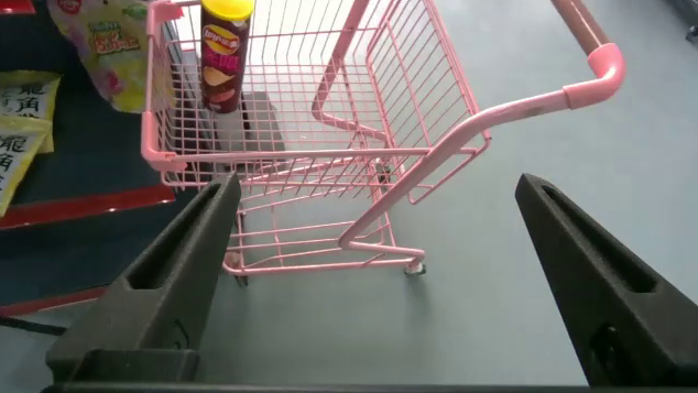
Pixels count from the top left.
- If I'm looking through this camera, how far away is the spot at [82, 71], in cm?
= 73.8
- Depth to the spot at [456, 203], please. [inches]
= 53.6
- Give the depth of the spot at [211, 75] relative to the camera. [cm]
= 56.5
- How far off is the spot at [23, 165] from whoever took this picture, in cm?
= 62.8
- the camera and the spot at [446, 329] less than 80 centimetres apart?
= no
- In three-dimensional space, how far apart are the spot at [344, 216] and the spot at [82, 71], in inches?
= 32.3
